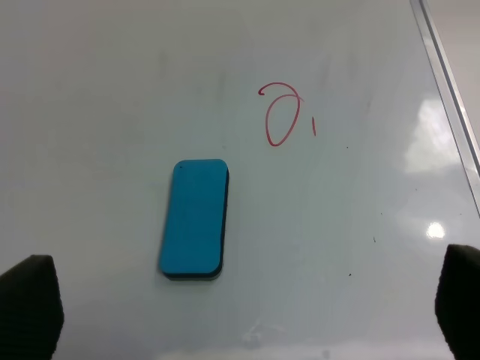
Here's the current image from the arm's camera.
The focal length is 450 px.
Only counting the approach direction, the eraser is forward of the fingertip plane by 10 inches.
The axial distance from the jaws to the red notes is 14 inches.
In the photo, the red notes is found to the right of the gripper.
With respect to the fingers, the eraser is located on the left.
